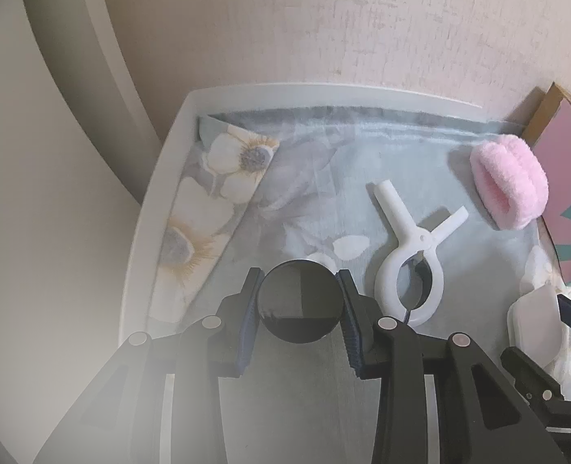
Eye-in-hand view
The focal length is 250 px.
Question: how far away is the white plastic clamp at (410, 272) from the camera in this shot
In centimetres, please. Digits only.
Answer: 13.0

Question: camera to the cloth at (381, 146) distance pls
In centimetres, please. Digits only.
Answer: 17.6

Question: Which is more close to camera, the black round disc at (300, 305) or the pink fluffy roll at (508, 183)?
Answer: black round disc

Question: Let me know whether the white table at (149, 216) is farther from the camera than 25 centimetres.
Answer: no

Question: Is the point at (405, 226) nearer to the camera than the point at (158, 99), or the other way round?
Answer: point at (405, 226)

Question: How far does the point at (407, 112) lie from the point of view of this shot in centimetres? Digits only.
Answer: 18.3

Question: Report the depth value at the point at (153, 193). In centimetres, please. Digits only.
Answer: 13.8

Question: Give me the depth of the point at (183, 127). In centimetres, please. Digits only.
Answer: 16.6

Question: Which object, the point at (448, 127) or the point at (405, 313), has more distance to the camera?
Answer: point at (448, 127)

